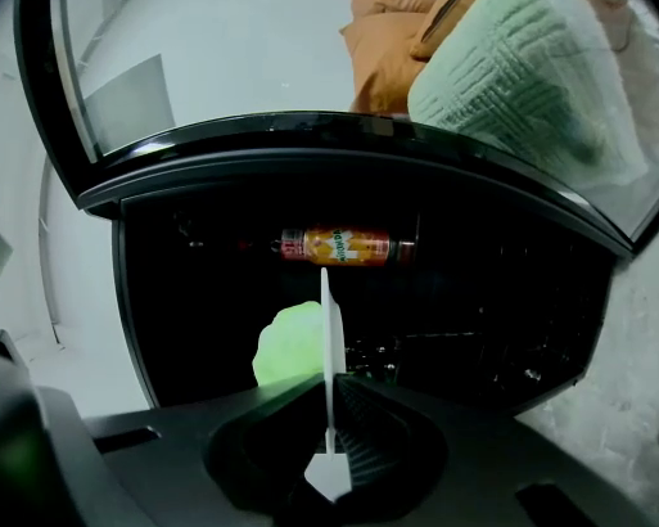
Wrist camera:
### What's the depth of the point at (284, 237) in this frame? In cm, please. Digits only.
30.5

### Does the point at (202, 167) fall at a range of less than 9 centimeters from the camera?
No.

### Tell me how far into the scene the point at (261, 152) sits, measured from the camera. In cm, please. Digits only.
11.8

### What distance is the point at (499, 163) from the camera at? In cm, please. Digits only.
12.3

